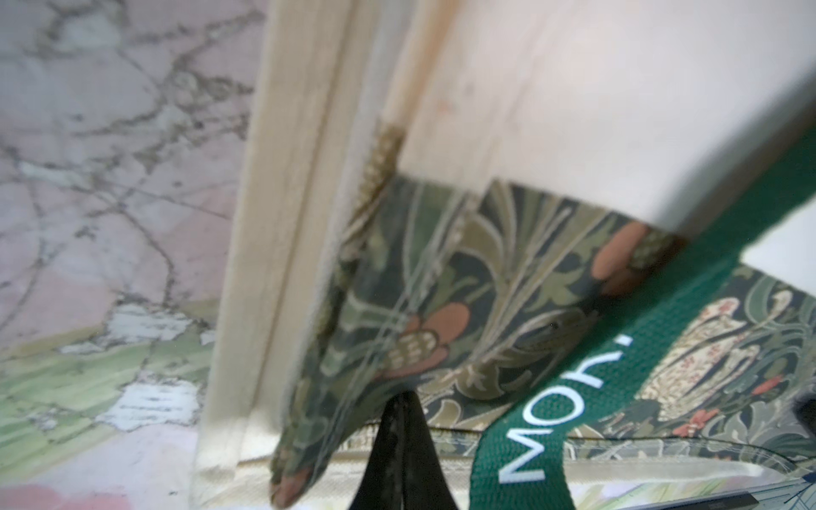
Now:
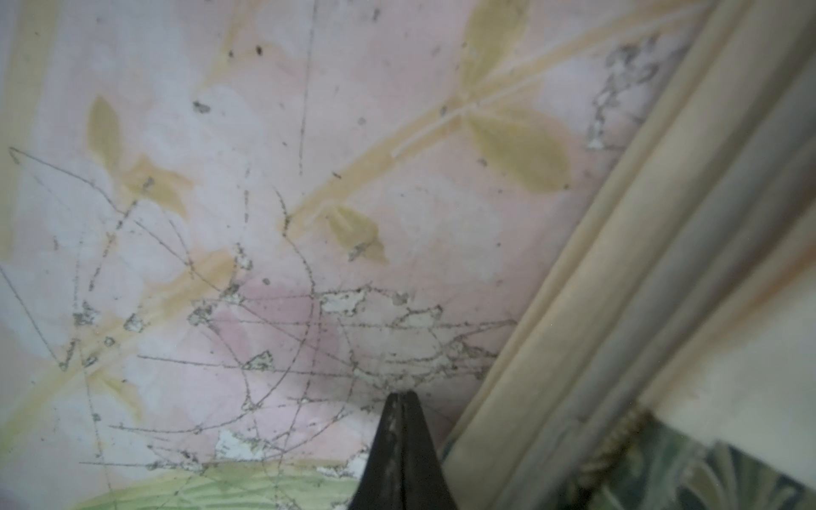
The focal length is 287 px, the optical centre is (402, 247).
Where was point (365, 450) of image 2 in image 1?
[125, 305]
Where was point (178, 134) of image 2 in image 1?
out of view
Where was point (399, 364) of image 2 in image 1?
[96, 134]
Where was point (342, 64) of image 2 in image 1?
out of view
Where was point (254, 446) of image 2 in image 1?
out of view
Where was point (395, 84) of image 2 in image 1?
out of view
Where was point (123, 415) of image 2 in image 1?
out of view
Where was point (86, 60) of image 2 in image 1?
out of view
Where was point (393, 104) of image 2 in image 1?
out of view
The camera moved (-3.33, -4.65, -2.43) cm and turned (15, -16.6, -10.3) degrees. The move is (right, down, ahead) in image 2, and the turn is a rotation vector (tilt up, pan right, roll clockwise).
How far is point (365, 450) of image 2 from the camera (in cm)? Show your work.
Match in image 1: (125, 305)
Lens distortion: small, but non-square pixels can throw off triangulation
Estimated depth: about 10.3 cm
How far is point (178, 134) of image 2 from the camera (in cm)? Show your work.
Match in image 1: out of view, so can't triangulate
Estimated depth: about 8.2 cm
